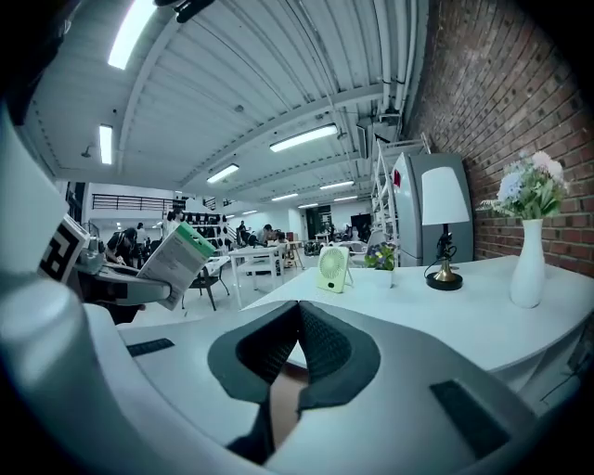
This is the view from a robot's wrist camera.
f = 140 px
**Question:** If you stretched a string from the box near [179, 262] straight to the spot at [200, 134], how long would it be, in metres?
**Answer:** 3.094 m

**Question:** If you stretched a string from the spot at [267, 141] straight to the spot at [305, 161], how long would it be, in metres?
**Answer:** 1.365 m

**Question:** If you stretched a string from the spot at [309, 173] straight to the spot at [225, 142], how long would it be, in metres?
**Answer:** 2.482 m

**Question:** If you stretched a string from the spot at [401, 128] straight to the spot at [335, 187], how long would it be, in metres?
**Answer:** 2.536 m

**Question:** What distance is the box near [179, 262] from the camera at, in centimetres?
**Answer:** 17.0 cm

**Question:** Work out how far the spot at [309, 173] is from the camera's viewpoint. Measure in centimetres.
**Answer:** 407.6 cm

